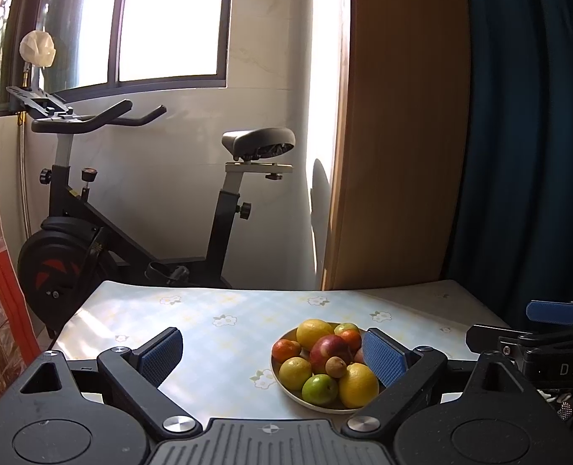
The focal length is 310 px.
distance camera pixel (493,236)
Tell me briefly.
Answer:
The camera is 65.9 centimetres from pixel (493,236).
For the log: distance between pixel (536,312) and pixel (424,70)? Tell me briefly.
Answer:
Straight line: 56.6 centimetres.
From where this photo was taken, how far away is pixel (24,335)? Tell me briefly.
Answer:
About 62.7 centimetres from the camera.
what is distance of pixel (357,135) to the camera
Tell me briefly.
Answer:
Somewhere near 60.8 centimetres.
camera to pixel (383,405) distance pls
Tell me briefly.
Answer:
It's roughly 6.2 centimetres from the lens.
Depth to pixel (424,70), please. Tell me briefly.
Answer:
Approximately 57.4 centimetres.
